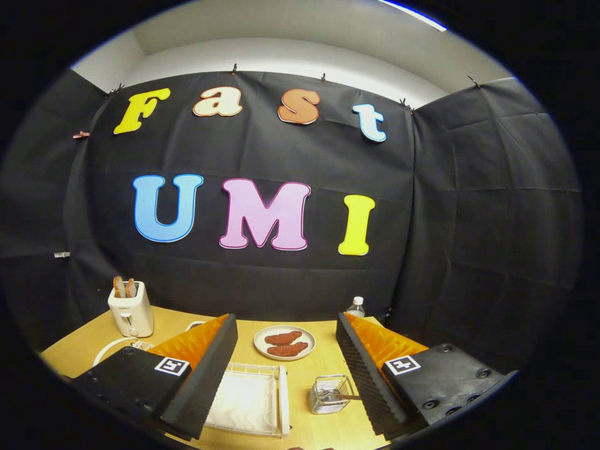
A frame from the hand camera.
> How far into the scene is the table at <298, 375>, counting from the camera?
0.402 metres
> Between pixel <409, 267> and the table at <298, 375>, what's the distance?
0.820 metres
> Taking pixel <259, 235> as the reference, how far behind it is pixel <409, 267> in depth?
0.180 metres
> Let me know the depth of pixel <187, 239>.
0.700 metres
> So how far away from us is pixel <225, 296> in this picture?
0.737 metres
